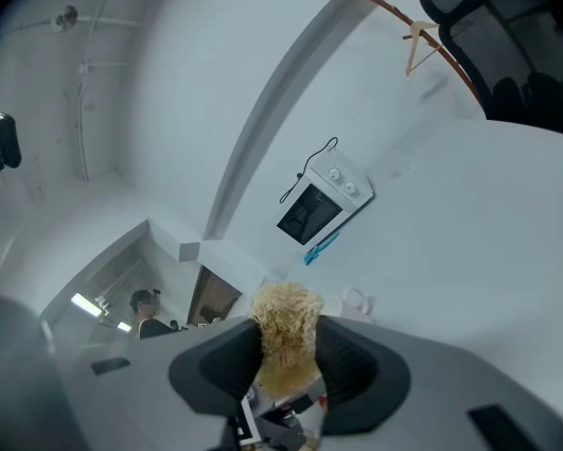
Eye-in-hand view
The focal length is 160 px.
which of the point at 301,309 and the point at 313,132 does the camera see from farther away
the point at 313,132
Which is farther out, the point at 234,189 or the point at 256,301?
the point at 234,189
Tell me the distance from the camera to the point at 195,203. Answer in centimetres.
roughly 129.6 cm
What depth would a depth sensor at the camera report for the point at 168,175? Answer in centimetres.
roughly 124.2 cm
